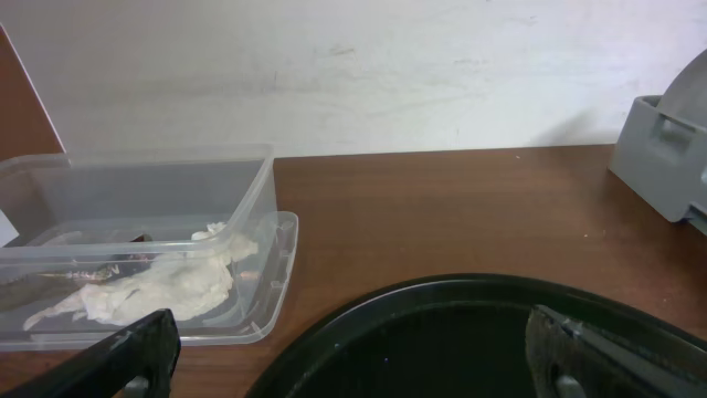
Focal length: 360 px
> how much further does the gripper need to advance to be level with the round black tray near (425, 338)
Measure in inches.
5.4 in
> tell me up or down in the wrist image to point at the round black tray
down
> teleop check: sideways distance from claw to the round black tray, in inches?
right: 2.3 in
